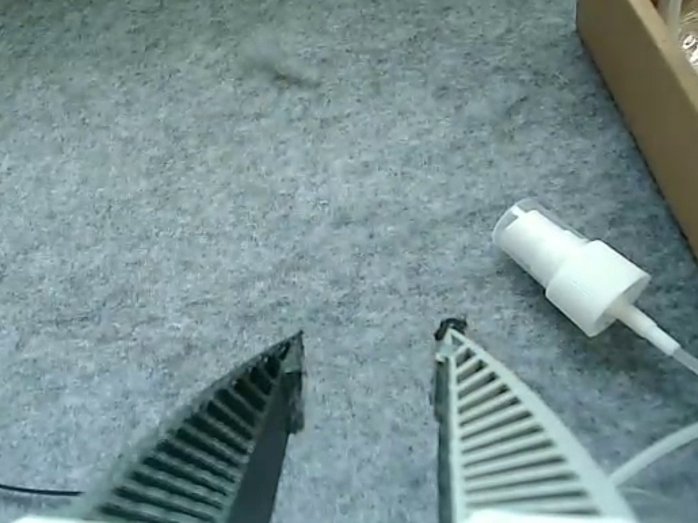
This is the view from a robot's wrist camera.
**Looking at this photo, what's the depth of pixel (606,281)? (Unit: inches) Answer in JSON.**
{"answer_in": 6.5}

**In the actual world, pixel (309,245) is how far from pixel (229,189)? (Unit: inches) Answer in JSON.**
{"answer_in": 1.7}

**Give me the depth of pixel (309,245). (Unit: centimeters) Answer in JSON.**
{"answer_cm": 21.1}

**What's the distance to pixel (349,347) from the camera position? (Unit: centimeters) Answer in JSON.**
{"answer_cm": 19.0}

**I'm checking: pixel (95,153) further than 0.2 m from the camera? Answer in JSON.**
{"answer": true}

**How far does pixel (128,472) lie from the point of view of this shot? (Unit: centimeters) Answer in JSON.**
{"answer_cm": 8.8}

